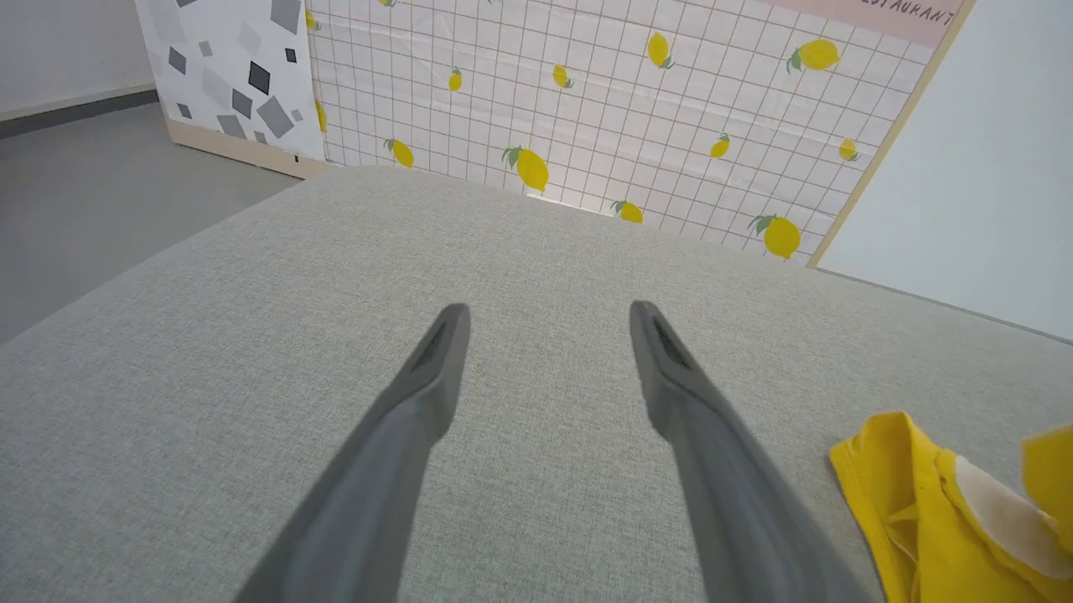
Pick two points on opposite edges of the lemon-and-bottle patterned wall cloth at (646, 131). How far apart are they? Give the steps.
Real size ≈ 127.2 cm
Edges: (324, 131), (888, 131)
Size in pixels = 888 - 324 = 564 px
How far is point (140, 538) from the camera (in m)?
0.157
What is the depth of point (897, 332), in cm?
35.7
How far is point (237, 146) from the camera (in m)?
1.132
